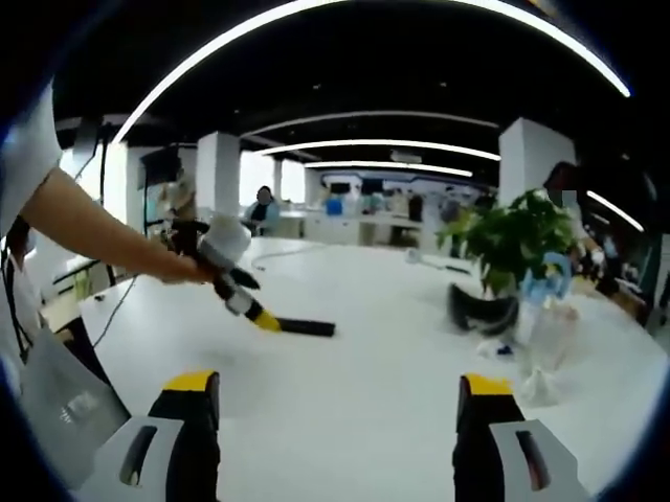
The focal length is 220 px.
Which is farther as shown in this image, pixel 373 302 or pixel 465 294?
pixel 373 302

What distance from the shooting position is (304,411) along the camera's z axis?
0.240m

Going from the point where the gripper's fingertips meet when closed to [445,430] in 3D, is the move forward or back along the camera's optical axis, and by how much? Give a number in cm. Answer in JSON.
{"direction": "forward", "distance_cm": 7.1}

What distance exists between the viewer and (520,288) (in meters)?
0.353

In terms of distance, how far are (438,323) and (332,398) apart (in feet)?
0.994

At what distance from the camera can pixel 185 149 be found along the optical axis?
328.8 cm

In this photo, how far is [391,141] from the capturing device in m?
3.891

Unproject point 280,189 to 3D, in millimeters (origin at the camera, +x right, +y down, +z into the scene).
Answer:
(-1389, -1966, 5015)

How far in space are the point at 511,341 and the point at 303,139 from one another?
5.110 meters

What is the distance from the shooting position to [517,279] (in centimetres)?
36.0

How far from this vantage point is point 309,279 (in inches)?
27.25

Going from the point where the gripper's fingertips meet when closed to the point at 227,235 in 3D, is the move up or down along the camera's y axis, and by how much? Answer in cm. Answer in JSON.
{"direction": "up", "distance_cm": 10.4}

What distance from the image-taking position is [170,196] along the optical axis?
1.873m

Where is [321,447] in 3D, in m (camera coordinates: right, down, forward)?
(-0.017, 0.198, 0.190)

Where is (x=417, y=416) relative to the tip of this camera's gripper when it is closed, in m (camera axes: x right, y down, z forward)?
(0.092, 0.134, 0.101)

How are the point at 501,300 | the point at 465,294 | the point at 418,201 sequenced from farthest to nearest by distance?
the point at 418,201 → the point at 465,294 → the point at 501,300

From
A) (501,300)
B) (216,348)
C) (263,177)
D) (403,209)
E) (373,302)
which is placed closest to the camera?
(216,348)

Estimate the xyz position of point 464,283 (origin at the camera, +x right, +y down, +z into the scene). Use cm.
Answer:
(44.5, 4.7, 68.7)

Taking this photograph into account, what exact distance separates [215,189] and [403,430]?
14.021 ft

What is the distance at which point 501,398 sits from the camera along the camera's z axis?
0.067 m

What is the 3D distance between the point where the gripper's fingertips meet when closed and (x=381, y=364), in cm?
23.6

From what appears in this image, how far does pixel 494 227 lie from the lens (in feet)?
1.349

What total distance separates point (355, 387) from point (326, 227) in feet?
8.950

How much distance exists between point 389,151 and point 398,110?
5.166 ft

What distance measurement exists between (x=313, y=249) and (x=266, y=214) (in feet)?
6.281

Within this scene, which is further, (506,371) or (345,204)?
(345,204)

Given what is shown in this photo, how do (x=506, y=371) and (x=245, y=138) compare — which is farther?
(x=245, y=138)
